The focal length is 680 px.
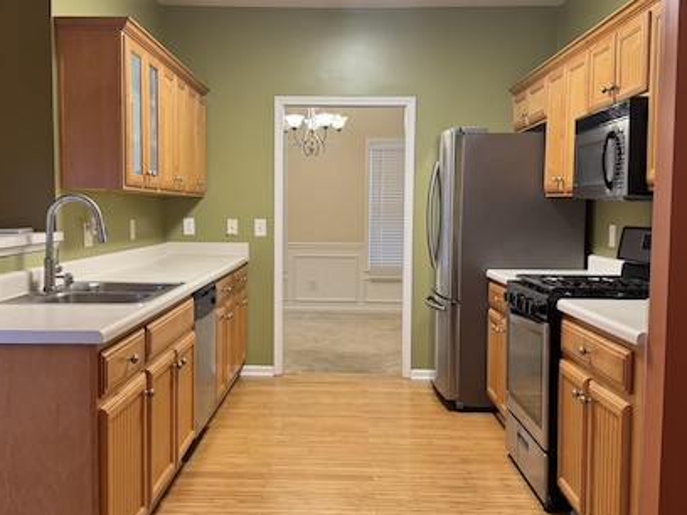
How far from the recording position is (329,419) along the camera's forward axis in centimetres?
404

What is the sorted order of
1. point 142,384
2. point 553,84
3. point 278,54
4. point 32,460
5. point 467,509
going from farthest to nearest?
point 278,54 → point 553,84 → point 467,509 → point 142,384 → point 32,460

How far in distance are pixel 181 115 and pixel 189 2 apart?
1118 millimetres

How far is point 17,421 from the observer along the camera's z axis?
77.7 inches

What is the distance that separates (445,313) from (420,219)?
0.86 meters

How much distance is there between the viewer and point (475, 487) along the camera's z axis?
311 centimetres

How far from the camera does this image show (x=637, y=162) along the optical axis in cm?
280

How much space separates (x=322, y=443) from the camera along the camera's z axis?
143 inches

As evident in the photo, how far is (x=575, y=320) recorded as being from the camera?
2.64 meters

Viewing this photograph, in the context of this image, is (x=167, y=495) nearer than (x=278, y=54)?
Yes

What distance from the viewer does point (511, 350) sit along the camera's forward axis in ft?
11.1

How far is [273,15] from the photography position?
192 inches

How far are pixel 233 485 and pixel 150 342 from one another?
0.92m

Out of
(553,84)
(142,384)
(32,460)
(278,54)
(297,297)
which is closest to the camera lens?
(32,460)

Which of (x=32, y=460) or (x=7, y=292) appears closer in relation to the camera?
(x=32, y=460)

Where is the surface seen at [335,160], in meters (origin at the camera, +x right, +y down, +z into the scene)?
(-0.10, -1.15, 8.13)

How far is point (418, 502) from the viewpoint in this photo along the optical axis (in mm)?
2929

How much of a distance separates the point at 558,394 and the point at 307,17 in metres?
3.26

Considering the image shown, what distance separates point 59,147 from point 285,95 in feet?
7.16

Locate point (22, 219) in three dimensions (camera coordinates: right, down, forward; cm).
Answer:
(-144, -17, 302)

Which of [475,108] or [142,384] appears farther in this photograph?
[475,108]

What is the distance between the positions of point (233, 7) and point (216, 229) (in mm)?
1593

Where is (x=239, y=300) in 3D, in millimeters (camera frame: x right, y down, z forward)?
(-714, 295, 4670)
